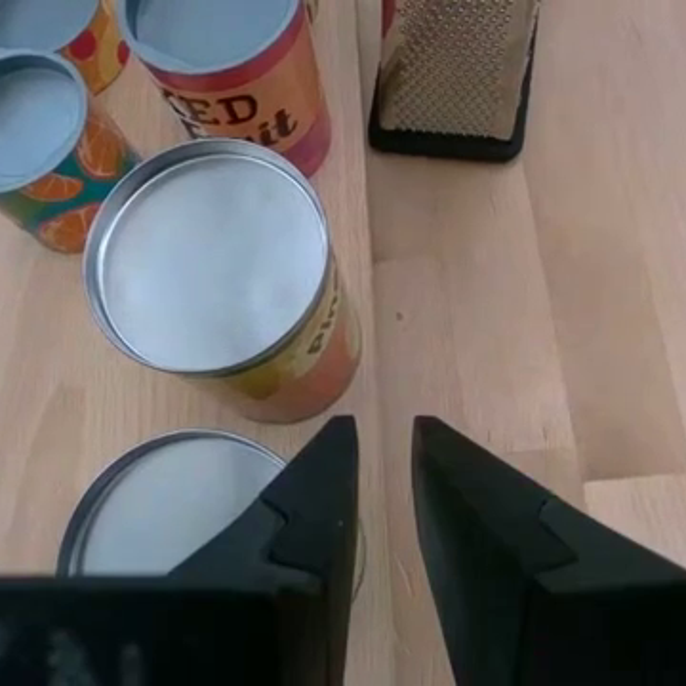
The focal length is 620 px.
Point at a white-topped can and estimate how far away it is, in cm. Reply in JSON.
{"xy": [214, 288], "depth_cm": 16.5}
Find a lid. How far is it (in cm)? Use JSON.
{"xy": [12, 111], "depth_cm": 24.3}
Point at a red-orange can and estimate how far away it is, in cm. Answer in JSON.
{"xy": [223, 50], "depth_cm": 20.6}
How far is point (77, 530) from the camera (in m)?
0.147
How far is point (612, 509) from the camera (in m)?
0.264
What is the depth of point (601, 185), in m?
0.305
